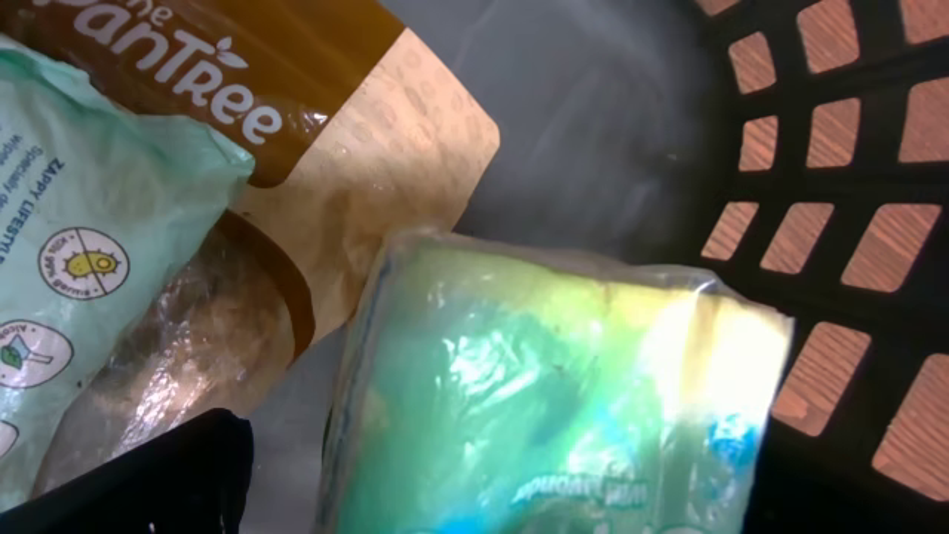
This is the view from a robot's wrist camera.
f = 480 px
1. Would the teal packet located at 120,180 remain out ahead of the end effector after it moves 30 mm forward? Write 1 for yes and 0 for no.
0
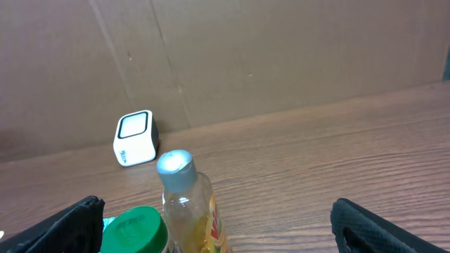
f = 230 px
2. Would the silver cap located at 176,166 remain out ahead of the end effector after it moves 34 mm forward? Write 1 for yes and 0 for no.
1
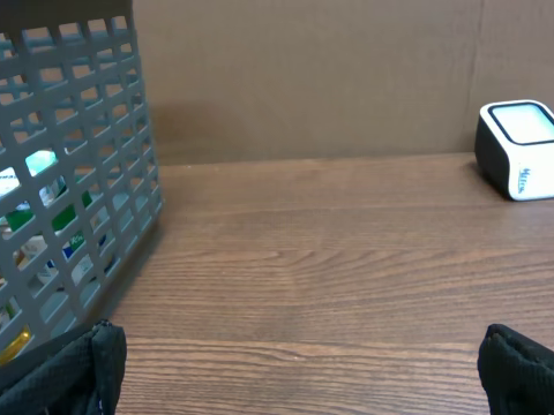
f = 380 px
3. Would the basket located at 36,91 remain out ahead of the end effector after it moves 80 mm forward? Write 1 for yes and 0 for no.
1
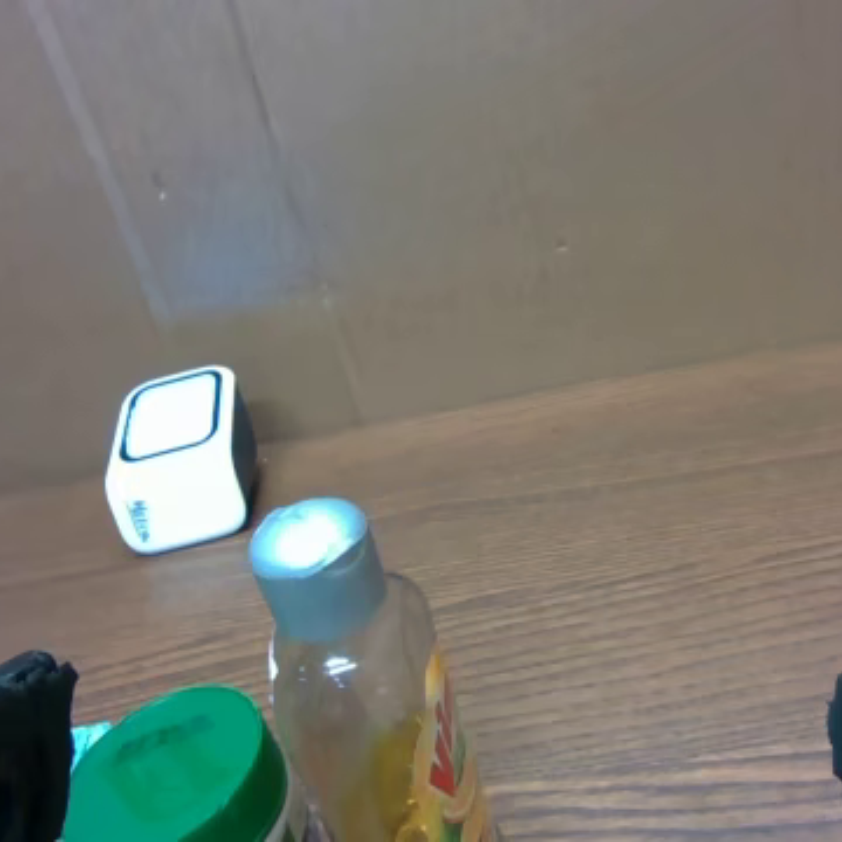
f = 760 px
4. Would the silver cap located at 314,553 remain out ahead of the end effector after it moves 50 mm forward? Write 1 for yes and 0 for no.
1
